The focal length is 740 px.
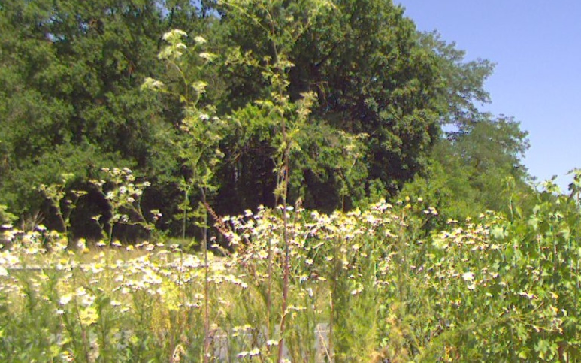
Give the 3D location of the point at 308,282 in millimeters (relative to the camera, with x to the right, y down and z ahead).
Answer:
(61, 323, 2451)

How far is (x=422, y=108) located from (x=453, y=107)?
14880 mm

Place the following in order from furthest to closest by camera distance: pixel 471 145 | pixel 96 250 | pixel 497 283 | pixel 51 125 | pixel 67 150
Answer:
pixel 471 145, pixel 51 125, pixel 67 150, pixel 497 283, pixel 96 250

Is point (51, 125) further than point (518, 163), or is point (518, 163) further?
point (518, 163)

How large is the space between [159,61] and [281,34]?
368 mm

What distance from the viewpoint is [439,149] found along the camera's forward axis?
188 ft

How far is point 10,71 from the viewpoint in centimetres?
4549

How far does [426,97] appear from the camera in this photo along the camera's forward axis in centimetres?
5427

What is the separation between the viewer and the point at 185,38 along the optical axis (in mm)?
2112

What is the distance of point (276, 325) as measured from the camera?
266cm

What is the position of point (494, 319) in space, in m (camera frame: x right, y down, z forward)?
(0.62, 0.40, 2.21)

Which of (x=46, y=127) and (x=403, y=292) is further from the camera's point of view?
(x=46, y=127)

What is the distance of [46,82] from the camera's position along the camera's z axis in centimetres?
4598

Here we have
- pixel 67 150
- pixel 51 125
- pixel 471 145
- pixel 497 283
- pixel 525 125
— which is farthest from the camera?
pixel 525 125

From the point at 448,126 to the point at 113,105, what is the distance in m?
35.0

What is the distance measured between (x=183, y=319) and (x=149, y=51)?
91cm

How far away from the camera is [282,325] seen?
8.63 ft

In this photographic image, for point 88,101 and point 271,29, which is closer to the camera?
point 271,29

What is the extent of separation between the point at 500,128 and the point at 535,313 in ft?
205

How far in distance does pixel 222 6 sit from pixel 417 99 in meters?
53.7

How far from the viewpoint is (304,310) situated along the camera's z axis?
2531 millimetres

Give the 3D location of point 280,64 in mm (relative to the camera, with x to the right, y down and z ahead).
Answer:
(-24, -288, 1946)

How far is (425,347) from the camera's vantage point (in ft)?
12.3
